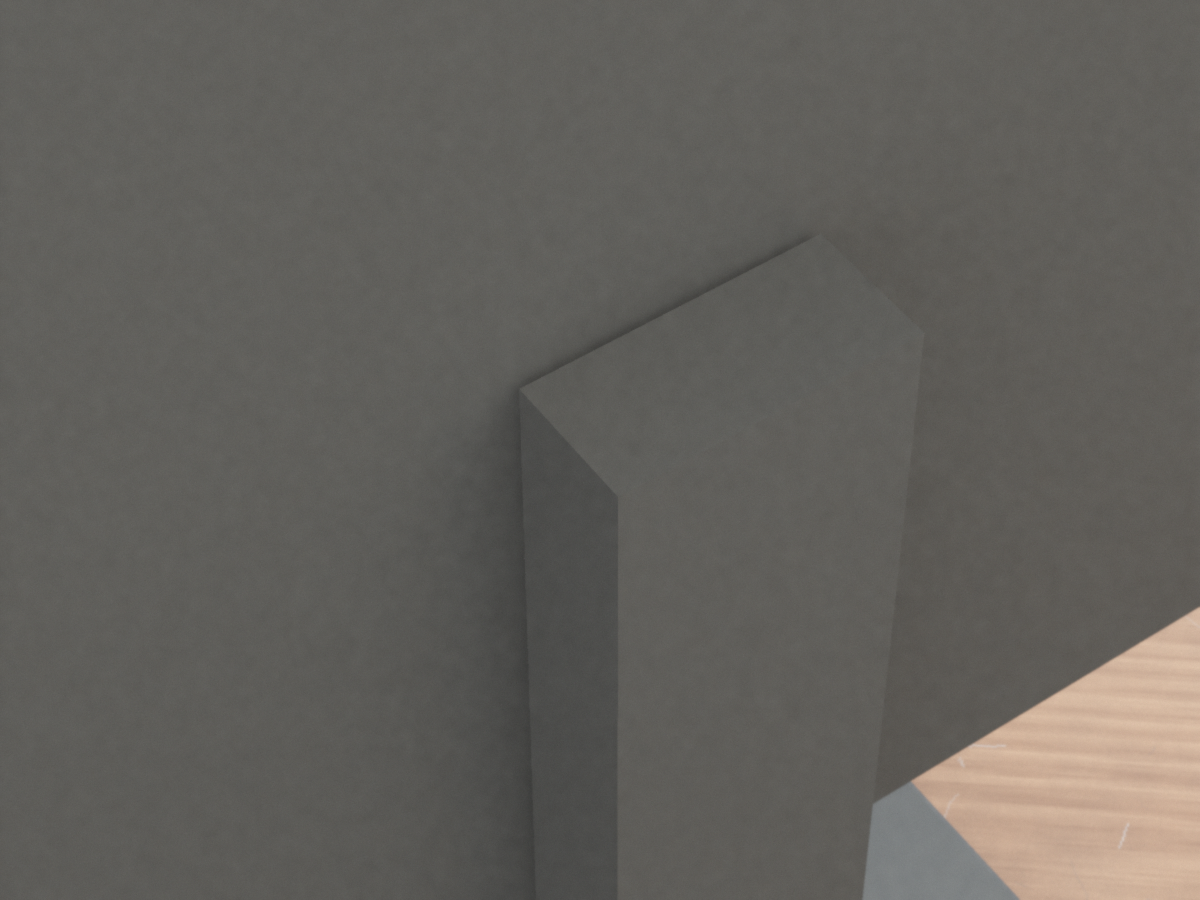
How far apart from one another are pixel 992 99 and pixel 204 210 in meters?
0.14

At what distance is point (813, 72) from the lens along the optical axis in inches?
17.98

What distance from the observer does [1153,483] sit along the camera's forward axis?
606mm

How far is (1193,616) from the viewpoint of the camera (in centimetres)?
78.7

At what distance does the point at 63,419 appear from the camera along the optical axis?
40.9 centimetres

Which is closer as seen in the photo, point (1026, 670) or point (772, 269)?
point (772, 269)

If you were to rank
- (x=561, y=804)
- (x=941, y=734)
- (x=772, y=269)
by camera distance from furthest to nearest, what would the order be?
1. (x=941, y=734)
2. (x=561, y=804)
3. (x=772, y=269)

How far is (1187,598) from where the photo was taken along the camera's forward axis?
649 mm

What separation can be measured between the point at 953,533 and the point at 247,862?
0.15 m

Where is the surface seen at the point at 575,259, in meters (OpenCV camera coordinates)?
(-0.003, -0.027, 0.452)

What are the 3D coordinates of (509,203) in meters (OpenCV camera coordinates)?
(-0.012, -0.034, 0.435)

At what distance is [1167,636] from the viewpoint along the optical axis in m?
0.78

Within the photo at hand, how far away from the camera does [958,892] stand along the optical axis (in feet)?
2.37

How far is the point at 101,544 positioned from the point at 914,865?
1.113 ft

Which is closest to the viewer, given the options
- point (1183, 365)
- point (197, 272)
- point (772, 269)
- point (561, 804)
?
point (197, 272)

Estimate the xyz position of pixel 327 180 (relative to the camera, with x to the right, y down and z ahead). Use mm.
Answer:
(-35, -35, 409)

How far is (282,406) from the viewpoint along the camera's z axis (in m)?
0.43

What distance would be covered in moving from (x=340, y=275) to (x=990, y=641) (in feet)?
0.73

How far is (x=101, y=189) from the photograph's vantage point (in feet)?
1.27

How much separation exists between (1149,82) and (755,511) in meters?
0.10

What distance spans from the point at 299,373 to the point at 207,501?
2.3 centimetres

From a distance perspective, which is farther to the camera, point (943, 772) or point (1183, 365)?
point (943, 772)
